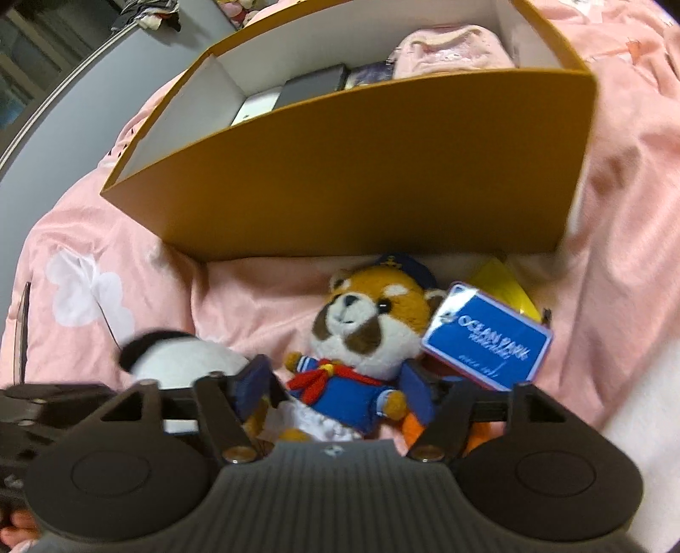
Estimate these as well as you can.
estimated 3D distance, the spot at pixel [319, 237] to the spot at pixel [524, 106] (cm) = 13.9
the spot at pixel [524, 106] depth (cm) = 7.9
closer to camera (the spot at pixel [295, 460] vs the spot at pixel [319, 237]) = spot at pixel [295, 460]
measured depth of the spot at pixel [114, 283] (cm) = 23.6
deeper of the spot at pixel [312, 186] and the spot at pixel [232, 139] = spot at pixel [312, 186]
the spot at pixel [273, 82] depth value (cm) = 30.5
